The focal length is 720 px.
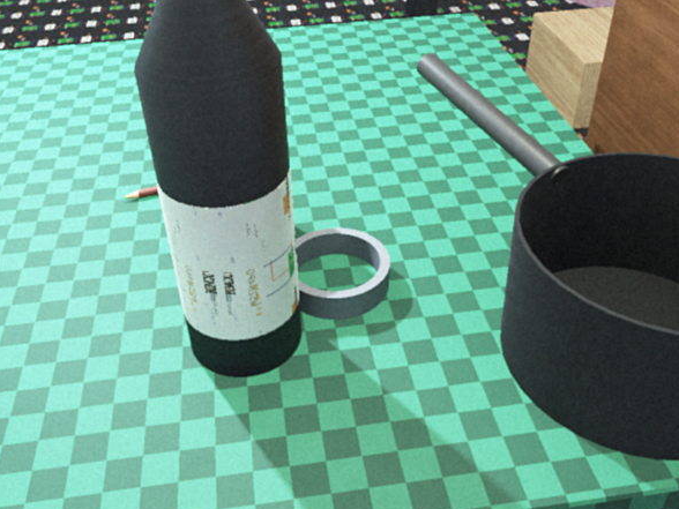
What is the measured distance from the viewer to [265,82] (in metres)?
0.404

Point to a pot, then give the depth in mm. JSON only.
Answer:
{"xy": [647, 270], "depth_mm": 610}

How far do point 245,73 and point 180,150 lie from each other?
6.1cm

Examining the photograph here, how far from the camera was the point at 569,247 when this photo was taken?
1.974 ft

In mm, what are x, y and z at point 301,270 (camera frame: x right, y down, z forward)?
(-33, 14, 629)

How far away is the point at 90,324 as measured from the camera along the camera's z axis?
582mm

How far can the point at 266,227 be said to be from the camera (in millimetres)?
461

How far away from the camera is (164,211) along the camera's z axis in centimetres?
46.6

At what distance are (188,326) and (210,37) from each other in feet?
0.753

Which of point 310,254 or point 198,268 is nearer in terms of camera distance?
point 198,268

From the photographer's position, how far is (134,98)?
2.935 feet

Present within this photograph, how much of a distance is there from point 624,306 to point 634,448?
0.466 ft

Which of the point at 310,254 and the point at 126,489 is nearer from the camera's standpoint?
the point at 126,489

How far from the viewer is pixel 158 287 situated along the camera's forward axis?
2.018ft

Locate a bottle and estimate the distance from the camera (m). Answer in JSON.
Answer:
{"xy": [221, 157], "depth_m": 0.416}

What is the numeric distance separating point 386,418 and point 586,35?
2.298 meters

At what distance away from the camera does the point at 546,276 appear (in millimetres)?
446

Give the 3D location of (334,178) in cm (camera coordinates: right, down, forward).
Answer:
(-0.6, -8.0, 74.3)
